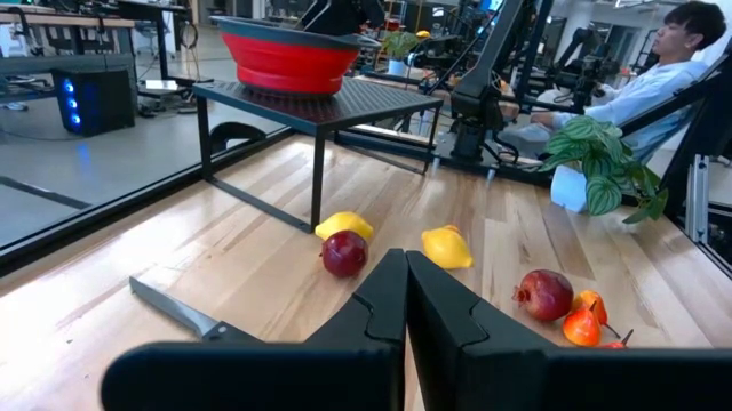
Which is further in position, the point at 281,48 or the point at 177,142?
the point at 177,142

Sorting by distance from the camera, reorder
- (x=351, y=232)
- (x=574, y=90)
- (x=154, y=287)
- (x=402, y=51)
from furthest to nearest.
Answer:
(x=402, y=51), (x=574, y=90), (x=351, y=232), (x=154, y=287)

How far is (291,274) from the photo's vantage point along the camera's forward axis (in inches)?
14.86

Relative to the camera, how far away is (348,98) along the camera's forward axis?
1.693ft

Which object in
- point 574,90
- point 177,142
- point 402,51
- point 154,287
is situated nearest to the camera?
point 154,287

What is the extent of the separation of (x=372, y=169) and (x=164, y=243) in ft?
1.285

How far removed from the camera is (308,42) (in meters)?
0.416

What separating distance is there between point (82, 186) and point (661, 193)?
2.921 m

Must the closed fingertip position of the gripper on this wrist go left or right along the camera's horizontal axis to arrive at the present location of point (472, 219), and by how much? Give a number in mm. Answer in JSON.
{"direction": "right", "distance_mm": 145}

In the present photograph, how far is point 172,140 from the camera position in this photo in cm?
335.1

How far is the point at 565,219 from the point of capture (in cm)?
59.5

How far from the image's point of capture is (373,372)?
0.034 metres

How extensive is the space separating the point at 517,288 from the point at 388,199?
25.8 centimetres

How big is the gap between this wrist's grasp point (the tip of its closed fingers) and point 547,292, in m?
0.295

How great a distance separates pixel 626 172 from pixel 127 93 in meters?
3.926

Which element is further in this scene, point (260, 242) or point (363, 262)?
point (260, 242)

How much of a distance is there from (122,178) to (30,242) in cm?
260.3

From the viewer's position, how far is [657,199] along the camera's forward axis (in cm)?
58.2

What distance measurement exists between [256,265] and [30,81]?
14.585 feet

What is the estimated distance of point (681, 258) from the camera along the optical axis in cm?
52.6

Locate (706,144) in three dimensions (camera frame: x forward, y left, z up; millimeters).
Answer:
(605, -558, 107)

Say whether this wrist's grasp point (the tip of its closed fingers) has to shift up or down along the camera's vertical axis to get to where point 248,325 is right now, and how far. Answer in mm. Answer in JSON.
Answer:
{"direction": "down", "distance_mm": 79}

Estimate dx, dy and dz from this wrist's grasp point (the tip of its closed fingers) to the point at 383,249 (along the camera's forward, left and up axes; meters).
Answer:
(0.335, -0.008, -0.030)

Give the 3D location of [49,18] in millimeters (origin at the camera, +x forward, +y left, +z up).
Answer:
(2899, 2518, 1504)

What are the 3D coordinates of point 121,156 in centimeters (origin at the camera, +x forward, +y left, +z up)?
(288.4, 193.8, 40.8)

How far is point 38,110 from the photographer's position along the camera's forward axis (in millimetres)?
3665

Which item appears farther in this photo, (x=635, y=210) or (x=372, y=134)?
(x=372, y=134)
